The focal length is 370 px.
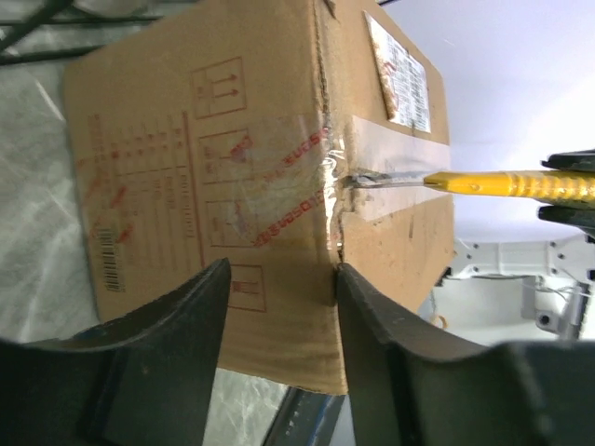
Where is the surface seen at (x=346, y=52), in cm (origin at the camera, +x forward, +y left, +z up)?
(15.7, -2.1, 7.3)

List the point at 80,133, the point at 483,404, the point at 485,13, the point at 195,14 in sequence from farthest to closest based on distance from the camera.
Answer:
the point at 485,13, the point at 80,133, the point at 195,14, the point at 483,404

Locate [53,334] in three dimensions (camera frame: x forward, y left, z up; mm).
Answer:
(223, 152, -70)

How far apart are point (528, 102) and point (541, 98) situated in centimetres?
2.1

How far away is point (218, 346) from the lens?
0.416ft

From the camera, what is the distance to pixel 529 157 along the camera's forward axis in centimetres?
74.8

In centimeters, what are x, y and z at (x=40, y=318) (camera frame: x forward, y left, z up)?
(21.7, 15.5, -5.8)

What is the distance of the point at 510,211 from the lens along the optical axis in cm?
84.7

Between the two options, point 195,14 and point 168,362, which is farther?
point 195,14

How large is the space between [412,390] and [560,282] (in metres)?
1.003

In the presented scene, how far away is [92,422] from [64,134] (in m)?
0.229

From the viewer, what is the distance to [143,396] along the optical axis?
6.6cm

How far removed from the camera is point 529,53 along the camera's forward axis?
638mm

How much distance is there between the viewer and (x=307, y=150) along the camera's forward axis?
13.6 centimetres

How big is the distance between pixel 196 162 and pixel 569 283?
95.8cm

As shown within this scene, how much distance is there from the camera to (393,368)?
0.058 meters

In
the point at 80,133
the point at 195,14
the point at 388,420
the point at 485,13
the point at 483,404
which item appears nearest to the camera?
the point at 483,404

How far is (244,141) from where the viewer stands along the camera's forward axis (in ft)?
0.478

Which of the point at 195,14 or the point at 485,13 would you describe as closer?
the point at 195,14

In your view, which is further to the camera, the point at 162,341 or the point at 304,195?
the point at 304,195

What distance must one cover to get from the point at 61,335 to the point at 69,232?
0.215 feet

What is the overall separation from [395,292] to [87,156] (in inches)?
7.68

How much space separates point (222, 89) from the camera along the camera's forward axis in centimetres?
15.2
